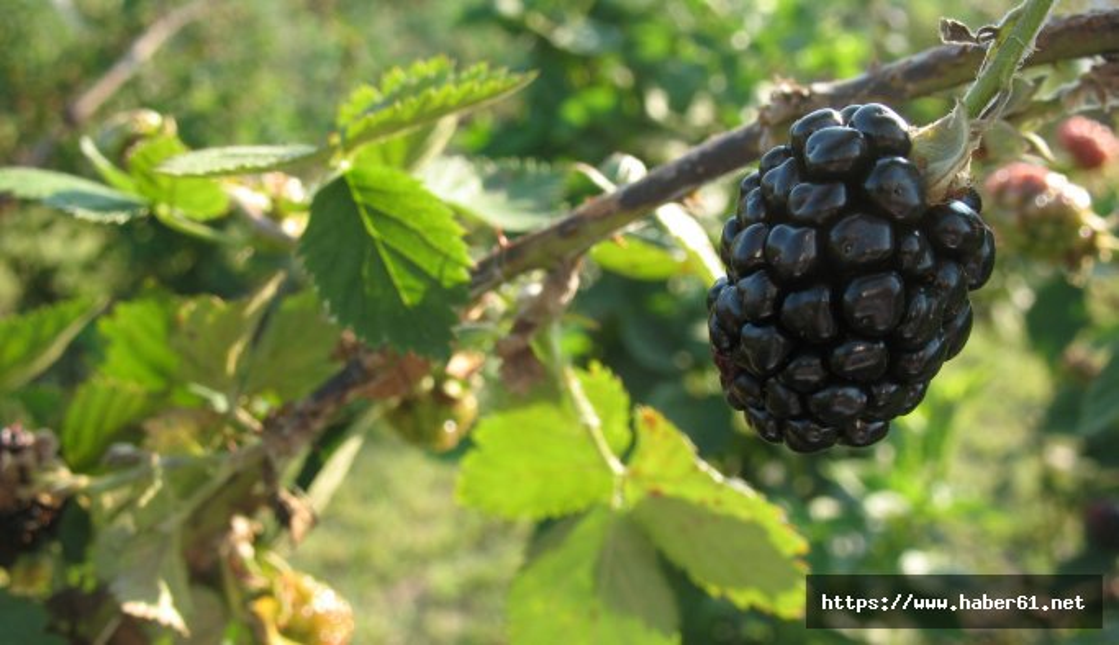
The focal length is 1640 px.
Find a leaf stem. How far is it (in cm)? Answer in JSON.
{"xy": [595, 433], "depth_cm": 17.1}
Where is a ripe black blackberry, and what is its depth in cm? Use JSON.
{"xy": [842, 284], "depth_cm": 12.7}
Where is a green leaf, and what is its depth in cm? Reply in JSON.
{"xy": [713, 523], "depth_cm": 17.0}
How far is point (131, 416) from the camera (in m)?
0.178
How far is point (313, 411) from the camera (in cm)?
16.2
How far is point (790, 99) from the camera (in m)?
0.145
